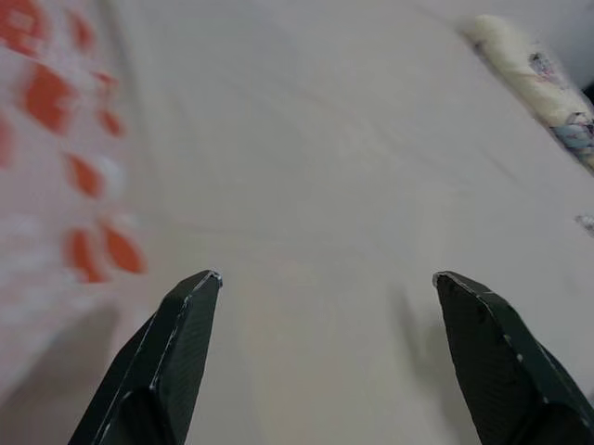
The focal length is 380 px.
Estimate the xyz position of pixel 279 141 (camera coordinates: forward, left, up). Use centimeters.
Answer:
(42.9, 2.3, 9.0)

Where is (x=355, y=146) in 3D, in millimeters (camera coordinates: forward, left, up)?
(501, -73, 99)

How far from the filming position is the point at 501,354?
7.8 centimetres

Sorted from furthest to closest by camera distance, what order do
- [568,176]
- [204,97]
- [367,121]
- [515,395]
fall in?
[568,176] → [367,121] → [204,97] → [515,395]

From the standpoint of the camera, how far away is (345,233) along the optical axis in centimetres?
39.6

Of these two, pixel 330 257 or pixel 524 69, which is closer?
pixel 330 257

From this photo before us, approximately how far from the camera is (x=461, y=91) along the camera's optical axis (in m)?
0.884

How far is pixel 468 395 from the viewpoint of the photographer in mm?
90

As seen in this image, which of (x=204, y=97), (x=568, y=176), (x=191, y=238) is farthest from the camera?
(x=568, y=176)

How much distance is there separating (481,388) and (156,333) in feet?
0.236

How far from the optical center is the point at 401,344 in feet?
1.146

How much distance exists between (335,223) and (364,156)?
143 millimetres

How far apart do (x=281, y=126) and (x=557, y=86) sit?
41.03 inches

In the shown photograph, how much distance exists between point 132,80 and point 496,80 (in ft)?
3.379

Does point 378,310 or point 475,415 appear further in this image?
point 378,310

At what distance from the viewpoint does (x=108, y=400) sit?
0.065 m

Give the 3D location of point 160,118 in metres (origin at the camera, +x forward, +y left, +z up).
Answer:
(0.363, 0.134, 0.099)

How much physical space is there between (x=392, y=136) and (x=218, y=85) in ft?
0.892

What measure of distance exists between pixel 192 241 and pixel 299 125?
8.89 inches

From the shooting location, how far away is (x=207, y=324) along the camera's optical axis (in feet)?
0.340

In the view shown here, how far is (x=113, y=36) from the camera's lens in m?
0.397

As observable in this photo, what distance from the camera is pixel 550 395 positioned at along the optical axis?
6.7 cm

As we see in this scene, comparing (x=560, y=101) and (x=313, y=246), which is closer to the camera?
(x=313, y=246)
